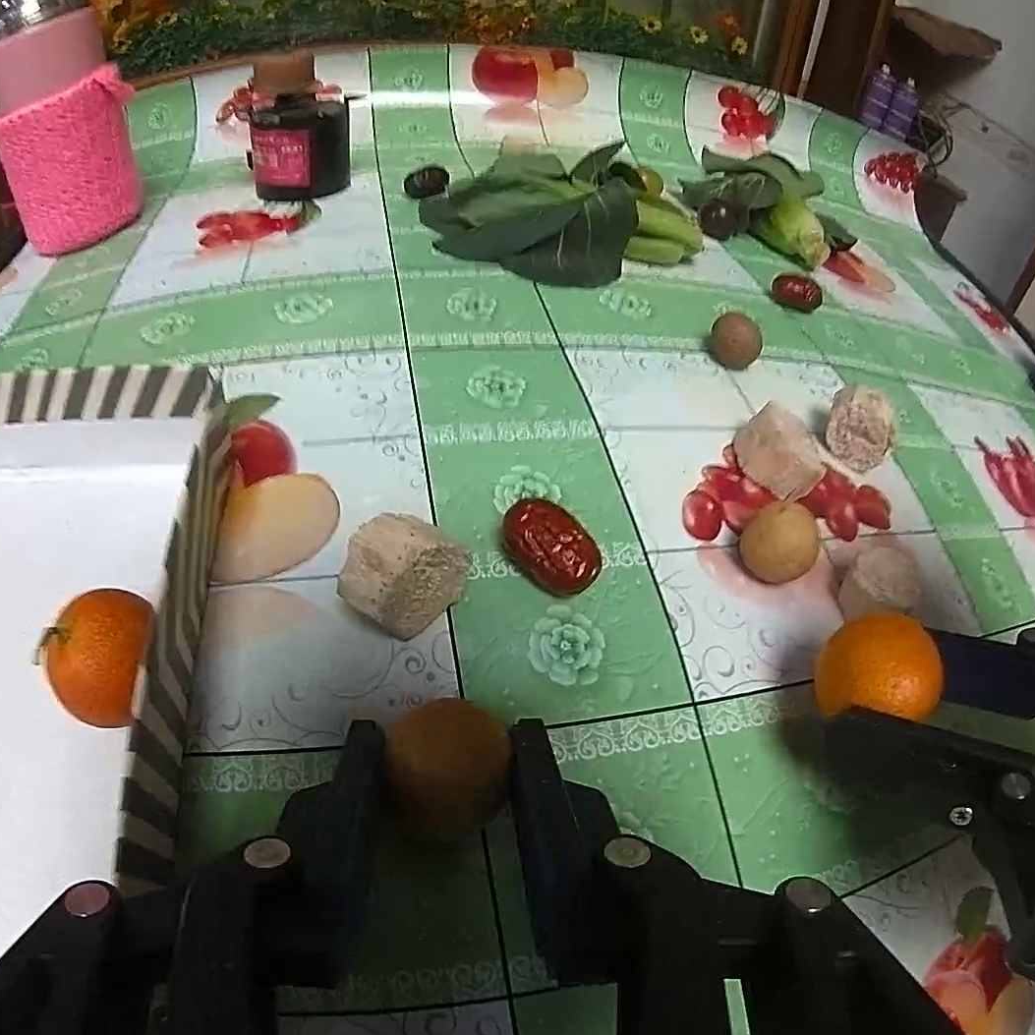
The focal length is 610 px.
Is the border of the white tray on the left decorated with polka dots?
No, the border of the tray is decorated with stripes.

From this photo, how wide is the red date located at (x=550, y=546)?
19 millimeters

Of the striped tray located at (x=170, y=645) and the red date located at (x=550, y=546), which one is farther from the camera?
the red date

How far are the item located at (x=447, y=763) and the pale round fruit located at (x=779, y=545) from each other?
111 millimeters

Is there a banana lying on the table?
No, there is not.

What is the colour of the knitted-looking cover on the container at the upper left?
Bright pink

Estimate depth: the pale round fruit located at (x=779, y=545).
150 millimeters

